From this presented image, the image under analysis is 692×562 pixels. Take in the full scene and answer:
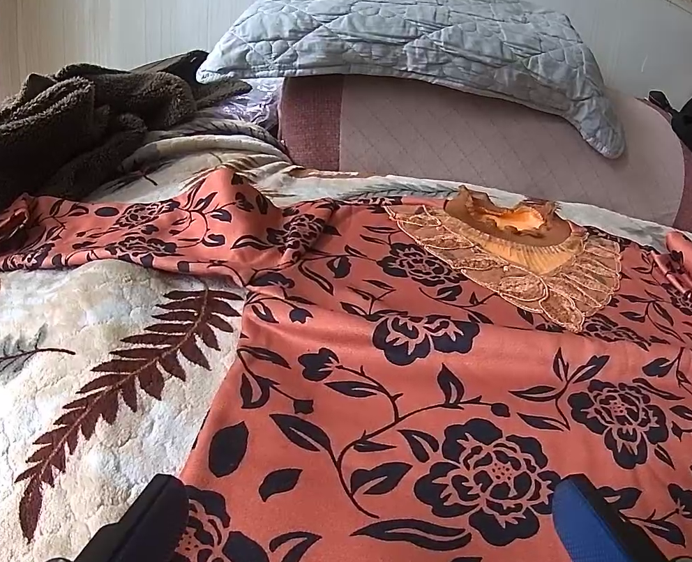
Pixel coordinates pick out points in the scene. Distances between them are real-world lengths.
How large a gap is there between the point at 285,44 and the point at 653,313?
56.0 cm

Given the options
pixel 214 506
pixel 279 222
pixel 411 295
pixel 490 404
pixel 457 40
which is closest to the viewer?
pixel 214 506

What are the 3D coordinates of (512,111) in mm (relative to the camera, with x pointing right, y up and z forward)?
(249, 273, 594)

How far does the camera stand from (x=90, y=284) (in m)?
0.283

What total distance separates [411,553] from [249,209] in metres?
0.321

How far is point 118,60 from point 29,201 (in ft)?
3.756

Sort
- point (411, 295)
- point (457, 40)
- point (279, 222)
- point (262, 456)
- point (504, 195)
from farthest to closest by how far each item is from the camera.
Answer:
point (504, 195), point (457, 40), point (279, 222), point (411, 295), point (262, 456)

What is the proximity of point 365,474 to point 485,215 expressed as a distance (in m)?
0.370

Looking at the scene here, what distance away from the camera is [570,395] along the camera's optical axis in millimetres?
230

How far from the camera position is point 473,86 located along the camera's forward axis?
545mm

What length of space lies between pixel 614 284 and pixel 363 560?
1.239ft

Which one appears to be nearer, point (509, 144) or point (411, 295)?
point (411, 295)

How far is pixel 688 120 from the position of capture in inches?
23.95

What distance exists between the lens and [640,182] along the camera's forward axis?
611mm

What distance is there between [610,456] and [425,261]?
0.229 meters

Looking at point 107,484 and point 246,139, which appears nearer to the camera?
point 107,484

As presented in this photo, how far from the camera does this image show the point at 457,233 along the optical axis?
16.96 inches

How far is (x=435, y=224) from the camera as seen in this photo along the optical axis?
1.439ft

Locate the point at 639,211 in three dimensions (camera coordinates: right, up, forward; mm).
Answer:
(516, 147, 631)

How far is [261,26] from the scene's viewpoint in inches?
20.82

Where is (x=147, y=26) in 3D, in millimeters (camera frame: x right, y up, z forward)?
(-676, 903, 1172)

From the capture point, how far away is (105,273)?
0.963 feet

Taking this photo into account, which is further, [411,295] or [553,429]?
[411,295]
